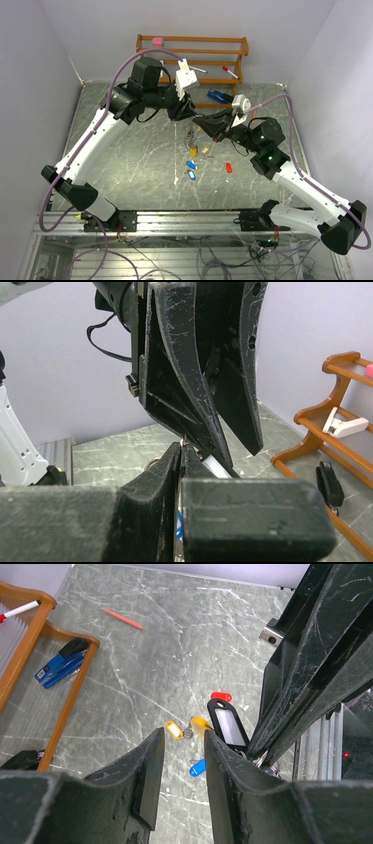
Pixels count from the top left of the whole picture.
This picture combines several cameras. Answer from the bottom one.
[request] How far should the jaws open to grab the blue stapler @ x=58, y=669? (in meters)
[reply] 0.057 meters.
[request] length the blue stapler @ x=58, y=669 please
(in meters)
[reply] 0.152 meters.
[request] Report the depth value at the blue stapler @ x=58, y=669. (in meters)
[reply] 0.548 meters.
